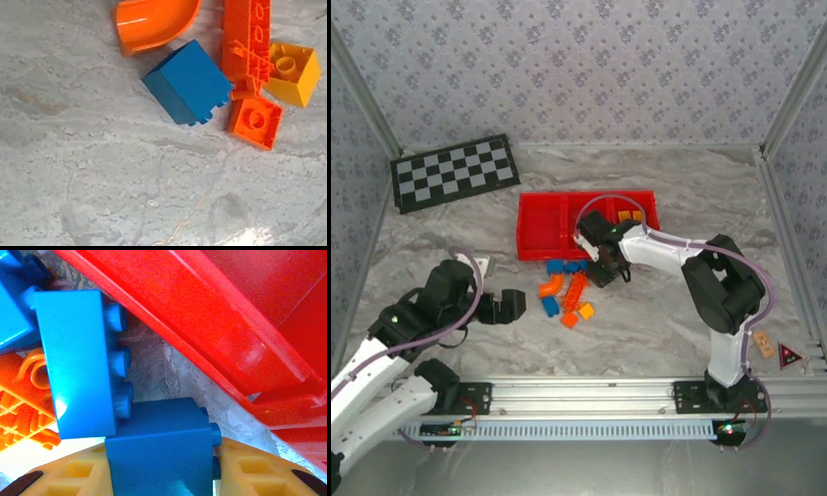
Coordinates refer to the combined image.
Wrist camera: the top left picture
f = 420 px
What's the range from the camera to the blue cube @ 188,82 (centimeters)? 24.5 centimeters
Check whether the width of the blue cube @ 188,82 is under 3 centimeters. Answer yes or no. no
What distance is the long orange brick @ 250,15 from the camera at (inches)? 10.5 inches
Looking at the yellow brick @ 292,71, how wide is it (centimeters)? 3.4 centimeters
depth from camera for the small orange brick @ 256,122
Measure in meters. 0.284 meters
